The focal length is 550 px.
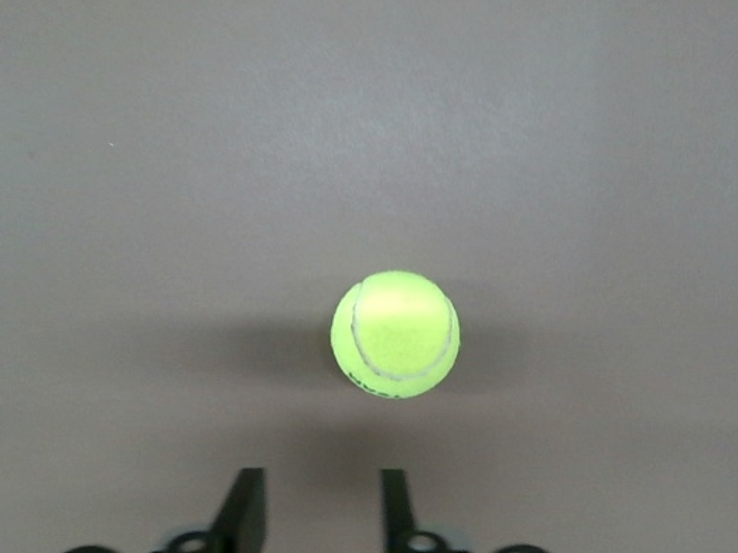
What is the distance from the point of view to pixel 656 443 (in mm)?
321

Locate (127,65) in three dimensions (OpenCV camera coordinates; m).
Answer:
(-0.133, -0.116, 0.301)

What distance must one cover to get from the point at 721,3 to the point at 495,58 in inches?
4.90

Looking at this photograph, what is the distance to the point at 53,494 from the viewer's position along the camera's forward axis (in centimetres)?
31.9

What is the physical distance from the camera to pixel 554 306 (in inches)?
12.37

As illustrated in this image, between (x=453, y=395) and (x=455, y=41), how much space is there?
197 mm

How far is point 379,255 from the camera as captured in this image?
31.1 cm

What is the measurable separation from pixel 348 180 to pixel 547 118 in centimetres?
11.5

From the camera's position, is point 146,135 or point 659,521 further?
point 659,521

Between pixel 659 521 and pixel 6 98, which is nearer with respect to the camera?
pixel 6 98

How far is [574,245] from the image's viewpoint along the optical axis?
312 millimetres

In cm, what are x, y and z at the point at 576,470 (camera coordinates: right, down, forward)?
(12.2, 11.4, 32.2)

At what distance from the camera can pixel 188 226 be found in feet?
1.010

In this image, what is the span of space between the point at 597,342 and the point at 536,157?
111 millimetres

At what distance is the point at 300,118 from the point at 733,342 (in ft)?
0.912

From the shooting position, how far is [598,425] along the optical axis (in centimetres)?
32.0

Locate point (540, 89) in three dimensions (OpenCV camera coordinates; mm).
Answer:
(94, -102, 305)

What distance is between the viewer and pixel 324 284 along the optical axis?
1.022ft

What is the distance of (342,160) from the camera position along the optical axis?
30.6 cm

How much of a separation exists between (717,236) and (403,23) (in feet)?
0.696
